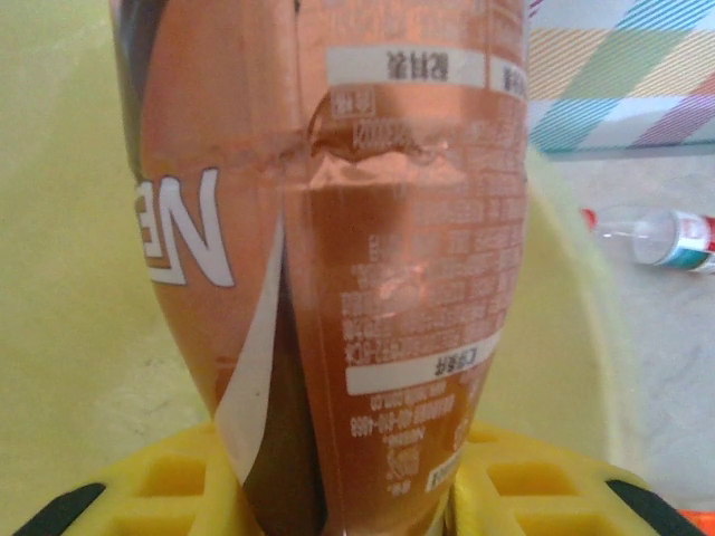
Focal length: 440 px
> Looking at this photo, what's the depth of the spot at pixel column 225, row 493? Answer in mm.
61
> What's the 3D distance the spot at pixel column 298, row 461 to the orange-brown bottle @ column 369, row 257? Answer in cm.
2.8
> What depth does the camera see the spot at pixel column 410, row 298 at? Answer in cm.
5.3
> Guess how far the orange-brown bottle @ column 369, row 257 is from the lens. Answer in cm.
5.0
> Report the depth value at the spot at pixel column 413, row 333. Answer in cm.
5.3
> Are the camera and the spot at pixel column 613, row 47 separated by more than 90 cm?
No
